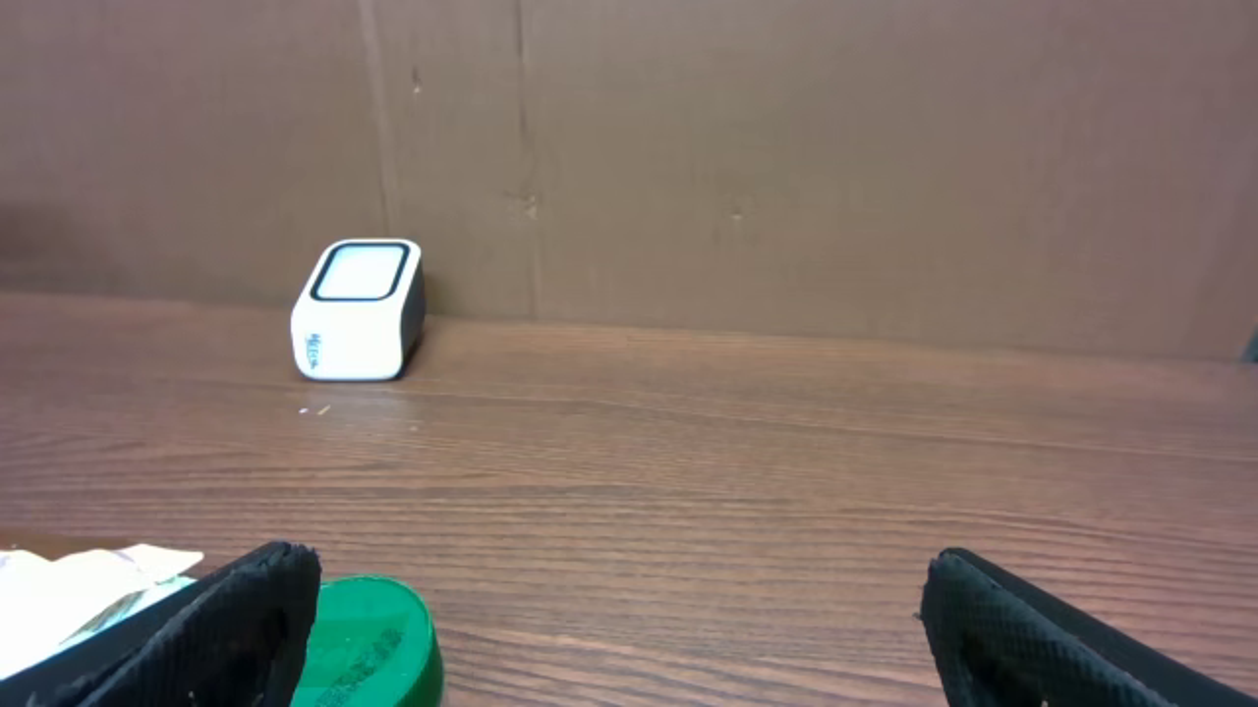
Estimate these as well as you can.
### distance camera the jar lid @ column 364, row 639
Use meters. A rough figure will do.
0.21

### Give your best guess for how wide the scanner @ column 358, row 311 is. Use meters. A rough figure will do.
0.10

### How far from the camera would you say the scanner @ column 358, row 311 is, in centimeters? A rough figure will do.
52

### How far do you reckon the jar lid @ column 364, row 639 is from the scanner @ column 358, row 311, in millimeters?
358

